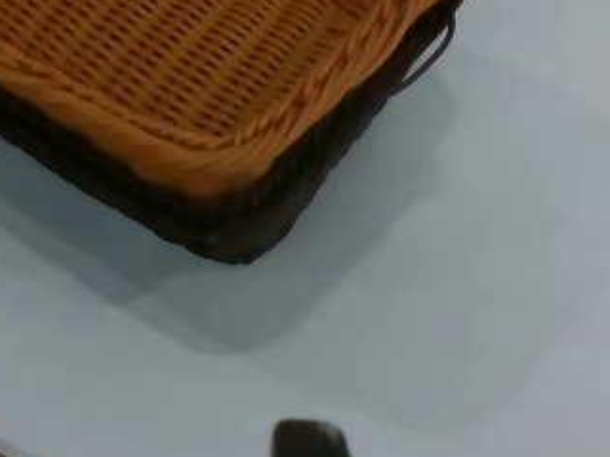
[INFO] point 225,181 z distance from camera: 415 mm
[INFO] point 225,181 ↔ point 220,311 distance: 116 mm
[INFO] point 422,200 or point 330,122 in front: point 330,122
